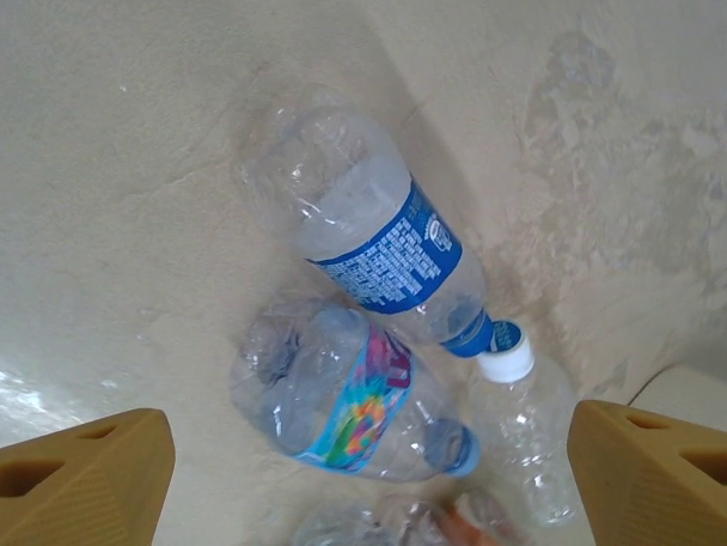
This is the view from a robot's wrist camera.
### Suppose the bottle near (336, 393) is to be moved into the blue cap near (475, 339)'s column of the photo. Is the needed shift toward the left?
no

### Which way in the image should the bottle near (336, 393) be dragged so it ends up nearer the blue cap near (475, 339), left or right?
right

